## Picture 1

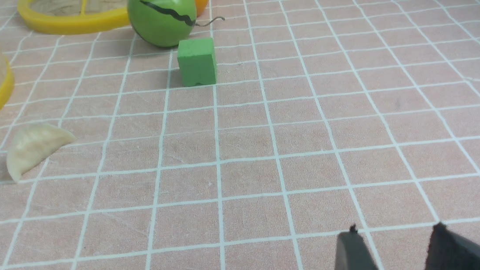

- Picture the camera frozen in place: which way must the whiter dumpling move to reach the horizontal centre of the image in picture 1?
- right
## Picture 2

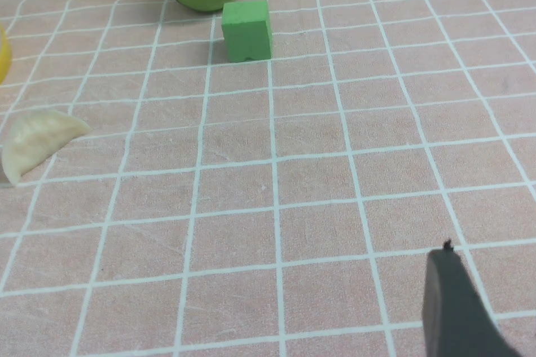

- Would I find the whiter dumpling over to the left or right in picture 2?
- left
